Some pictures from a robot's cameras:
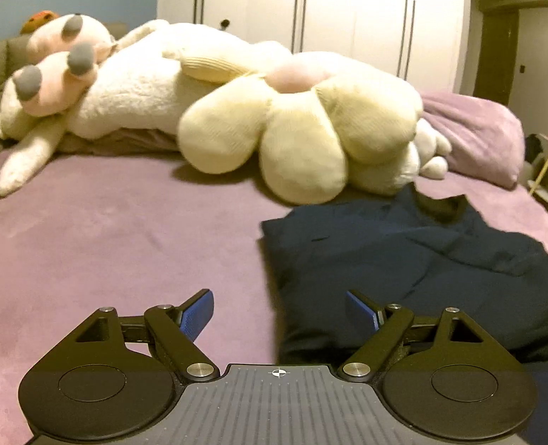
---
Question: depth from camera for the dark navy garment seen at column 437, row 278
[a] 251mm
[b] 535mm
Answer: [a]

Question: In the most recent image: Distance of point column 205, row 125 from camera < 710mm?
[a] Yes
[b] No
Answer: [a]

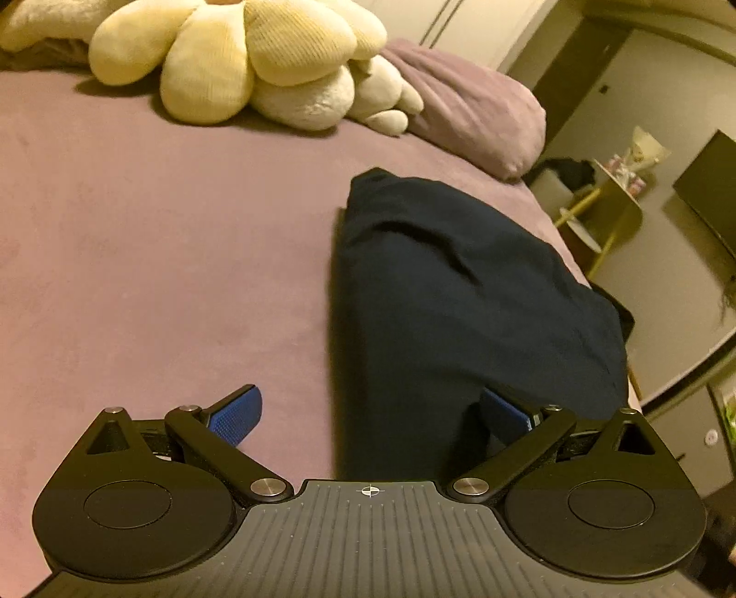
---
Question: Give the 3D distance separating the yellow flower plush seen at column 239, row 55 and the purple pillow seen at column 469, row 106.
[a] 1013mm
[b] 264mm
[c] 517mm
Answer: [c]

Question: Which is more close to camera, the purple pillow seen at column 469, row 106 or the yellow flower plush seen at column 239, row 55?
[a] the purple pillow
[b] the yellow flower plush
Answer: [b]

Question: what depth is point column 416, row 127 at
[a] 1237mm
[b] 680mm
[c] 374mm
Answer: [b]

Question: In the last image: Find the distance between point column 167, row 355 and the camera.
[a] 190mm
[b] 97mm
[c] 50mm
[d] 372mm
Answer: [a]

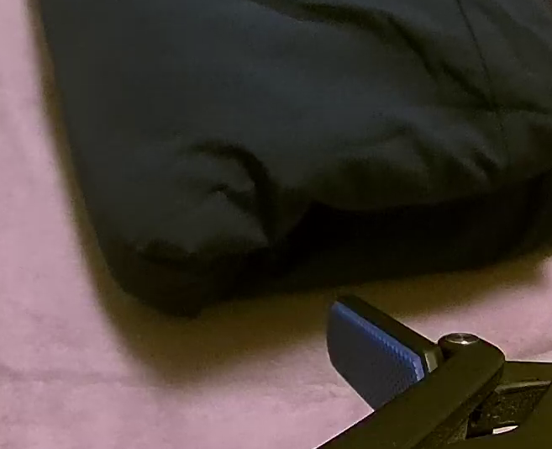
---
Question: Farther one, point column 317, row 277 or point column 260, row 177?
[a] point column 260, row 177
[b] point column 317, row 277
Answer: [b]

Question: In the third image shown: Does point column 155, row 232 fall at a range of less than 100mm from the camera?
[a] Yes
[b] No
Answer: [b]

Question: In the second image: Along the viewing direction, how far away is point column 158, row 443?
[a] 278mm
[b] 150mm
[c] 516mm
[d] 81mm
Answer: [d]

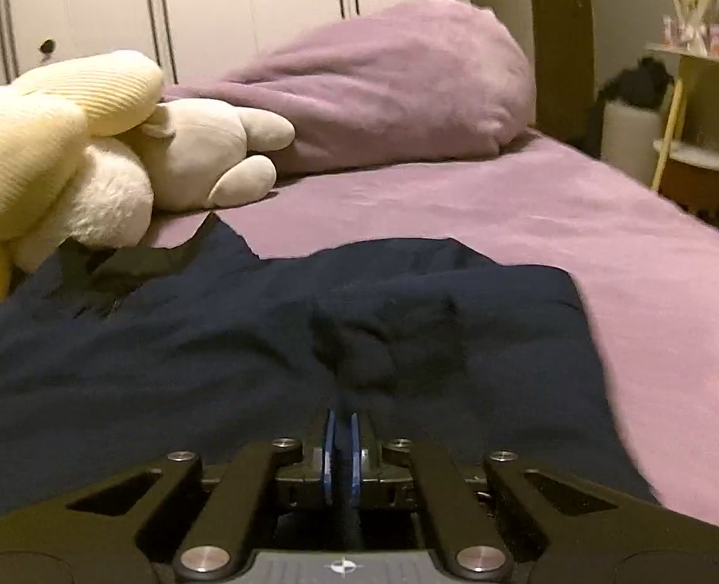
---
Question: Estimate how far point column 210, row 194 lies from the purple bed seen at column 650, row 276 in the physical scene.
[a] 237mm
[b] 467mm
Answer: [b]

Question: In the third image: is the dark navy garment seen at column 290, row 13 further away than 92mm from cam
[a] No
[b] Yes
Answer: [b]

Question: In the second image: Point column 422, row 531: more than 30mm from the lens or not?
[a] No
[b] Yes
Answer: [b]

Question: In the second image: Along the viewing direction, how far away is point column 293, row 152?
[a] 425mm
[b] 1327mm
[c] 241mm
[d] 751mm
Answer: [a]

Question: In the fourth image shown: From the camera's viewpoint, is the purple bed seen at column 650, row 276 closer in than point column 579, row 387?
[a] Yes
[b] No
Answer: [b]

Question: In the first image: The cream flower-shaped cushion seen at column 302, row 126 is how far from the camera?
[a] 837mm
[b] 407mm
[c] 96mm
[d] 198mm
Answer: [b]

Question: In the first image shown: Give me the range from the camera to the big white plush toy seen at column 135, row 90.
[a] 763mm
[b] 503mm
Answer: [b]

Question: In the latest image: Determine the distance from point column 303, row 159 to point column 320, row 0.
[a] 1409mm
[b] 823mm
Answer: [a]

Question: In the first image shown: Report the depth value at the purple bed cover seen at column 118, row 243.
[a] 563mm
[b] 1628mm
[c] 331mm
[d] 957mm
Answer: [c]

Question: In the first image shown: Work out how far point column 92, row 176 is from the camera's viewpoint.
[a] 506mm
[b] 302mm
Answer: [a]

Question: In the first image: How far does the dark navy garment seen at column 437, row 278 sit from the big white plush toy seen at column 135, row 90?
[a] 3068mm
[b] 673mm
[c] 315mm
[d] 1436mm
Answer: [b]

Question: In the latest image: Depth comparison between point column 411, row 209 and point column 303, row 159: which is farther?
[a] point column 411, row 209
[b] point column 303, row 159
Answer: [b]

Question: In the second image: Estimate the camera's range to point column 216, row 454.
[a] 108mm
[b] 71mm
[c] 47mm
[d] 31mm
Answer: [b]

